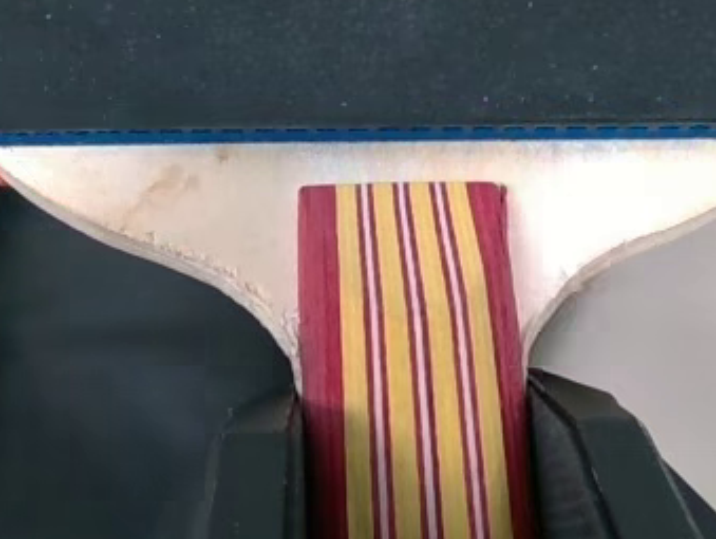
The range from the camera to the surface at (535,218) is 4.3 in.
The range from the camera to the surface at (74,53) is 4.4 in.
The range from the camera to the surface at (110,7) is 4.5 in.
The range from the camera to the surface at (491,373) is 3.5 in.
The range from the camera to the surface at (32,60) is 4.4 in.
